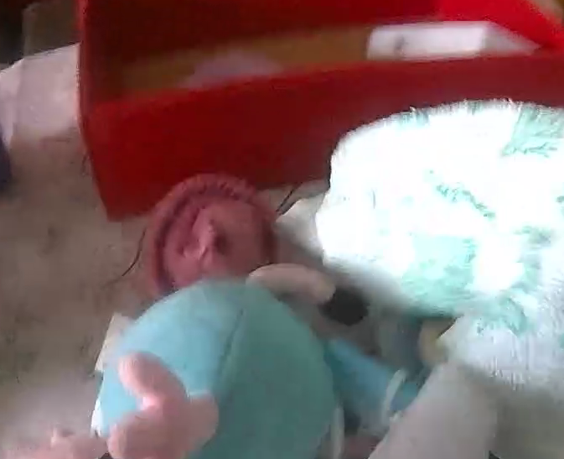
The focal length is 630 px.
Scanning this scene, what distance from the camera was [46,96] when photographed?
16.24 inches

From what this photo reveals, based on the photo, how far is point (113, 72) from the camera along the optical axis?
413 mm

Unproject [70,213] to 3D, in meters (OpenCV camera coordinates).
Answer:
(-0.112, -0.011, 0.322)

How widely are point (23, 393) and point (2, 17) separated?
2.053 ft

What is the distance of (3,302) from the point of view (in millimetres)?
277

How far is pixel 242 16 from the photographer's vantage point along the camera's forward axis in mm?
442

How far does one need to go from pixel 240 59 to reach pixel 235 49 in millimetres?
63

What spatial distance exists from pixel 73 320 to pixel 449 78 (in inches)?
8.62

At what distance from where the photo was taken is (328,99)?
11.90 inches

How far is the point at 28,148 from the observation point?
14.49 inches

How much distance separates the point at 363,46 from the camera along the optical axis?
0.447 metres

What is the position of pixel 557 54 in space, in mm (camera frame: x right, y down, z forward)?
(151, -101, 317)

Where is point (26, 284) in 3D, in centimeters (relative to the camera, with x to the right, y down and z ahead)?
(-12.4, 2.4, 28.6)

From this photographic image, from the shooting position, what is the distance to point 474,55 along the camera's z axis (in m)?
0.306

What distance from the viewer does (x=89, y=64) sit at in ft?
1.019
